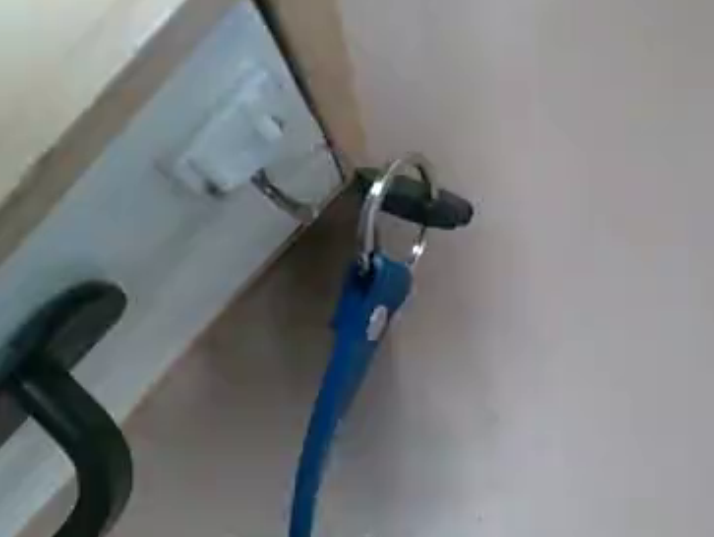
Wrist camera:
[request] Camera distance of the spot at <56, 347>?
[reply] 6 inches
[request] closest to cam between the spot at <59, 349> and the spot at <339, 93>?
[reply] the spot at <59, 349>
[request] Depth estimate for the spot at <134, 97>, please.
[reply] 4 inches
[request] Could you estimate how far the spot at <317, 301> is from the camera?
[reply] 12 inches
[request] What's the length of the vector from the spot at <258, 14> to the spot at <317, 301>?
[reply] 7 inches
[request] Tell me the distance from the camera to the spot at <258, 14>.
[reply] 5 inches
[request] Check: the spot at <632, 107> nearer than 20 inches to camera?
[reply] yes
